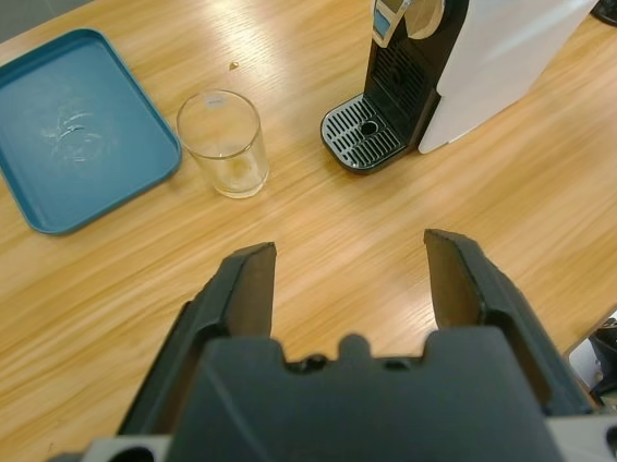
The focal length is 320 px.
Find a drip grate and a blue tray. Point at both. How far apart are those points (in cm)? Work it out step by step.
Drip grate: at (364, 135), depth ≈ 36.3 cm
Blue tray: at (63, 128), depth ≈ 35.8 cm
Offset across the image ≈ 33.9 cm
Depth offset = 36.3 − 35.8 = 0.5 cm
Straight-line distance = √(offset across the image² + depth offset²) = √(33.9² + 0.5²) = 33.9 cm
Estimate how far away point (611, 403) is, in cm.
31.6
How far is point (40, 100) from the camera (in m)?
0.363
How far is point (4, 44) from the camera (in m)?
0.379
